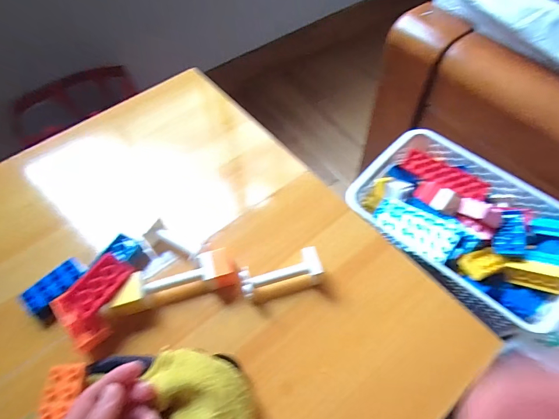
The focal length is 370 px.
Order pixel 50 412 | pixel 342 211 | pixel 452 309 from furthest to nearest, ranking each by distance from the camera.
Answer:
pixel 342 211
pixel 452 309
pixel 50 412

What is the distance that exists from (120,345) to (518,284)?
50.3 centimetres

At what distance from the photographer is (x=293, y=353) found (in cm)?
36.7

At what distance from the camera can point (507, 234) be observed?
50.6 centimetres

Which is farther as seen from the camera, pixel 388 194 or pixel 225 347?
pixel 388 194

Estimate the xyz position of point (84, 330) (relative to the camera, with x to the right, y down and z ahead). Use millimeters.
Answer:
(-194, 120, 363)

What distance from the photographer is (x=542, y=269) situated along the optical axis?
476 mm

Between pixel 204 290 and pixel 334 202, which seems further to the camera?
pixel 334 202

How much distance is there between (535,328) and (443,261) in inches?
4.98

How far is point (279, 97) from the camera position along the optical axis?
1249mm

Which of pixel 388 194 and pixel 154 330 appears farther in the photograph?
pixel 388 194

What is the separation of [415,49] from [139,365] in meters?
0.673

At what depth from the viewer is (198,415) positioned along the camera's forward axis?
30.3 centimetres

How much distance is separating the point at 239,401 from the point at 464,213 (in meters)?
0.407

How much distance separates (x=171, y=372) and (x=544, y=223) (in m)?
0.540

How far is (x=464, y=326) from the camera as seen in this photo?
1.194ft

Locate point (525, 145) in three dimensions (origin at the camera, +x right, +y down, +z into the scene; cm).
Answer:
(41.4, -10.7, 61.5)

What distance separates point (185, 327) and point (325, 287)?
156 millimetres

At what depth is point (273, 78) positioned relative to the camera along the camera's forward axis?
1225 mm

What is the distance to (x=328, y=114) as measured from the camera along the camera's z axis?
1.294m

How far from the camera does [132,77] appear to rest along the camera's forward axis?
1.040 meters

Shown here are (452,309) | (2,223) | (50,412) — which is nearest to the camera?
(50,412)

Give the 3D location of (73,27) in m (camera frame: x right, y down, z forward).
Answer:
(-0.484, -0.428, 0.857)
